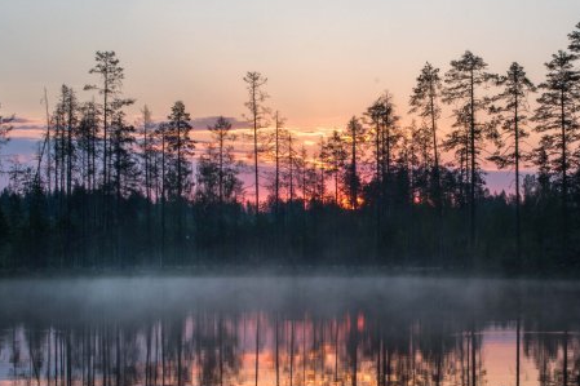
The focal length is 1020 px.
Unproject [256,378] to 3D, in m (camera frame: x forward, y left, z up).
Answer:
(21.39, 0.70, -3.91)

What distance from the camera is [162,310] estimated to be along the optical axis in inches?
1753

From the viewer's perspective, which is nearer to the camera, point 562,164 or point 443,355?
point 443,355

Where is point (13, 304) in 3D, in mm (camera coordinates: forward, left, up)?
(49690, 13057, -5305)

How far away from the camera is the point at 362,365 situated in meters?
22.9

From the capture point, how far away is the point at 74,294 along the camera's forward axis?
193ft

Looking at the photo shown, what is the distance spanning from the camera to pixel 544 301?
151ft

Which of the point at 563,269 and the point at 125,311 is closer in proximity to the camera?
the point at 125,311

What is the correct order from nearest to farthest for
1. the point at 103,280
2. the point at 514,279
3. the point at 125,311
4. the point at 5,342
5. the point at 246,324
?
1. the point at 5,342
2. the point at 246,324
3. the point at 125,311
4. the point at 514,279
5. the point at 103,280

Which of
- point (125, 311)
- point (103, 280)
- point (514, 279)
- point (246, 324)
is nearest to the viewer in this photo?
point (246, 324)

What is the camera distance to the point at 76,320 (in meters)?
38.0

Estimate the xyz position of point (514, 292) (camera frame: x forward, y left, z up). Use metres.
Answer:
(53.49, -12.02, -5.32)

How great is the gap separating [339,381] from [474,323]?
1425cm

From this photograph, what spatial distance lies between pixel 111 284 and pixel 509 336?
151 ft

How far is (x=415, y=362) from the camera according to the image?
913 inches

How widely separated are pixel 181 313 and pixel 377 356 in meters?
19.3

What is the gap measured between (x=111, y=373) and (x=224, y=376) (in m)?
2.50

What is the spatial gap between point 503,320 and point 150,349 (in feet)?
42.8

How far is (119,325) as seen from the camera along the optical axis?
35.7 meters

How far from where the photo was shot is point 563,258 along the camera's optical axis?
224ft

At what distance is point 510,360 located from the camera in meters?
23.0

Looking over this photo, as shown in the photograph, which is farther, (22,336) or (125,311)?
(125,311)

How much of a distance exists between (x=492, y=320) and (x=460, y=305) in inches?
378
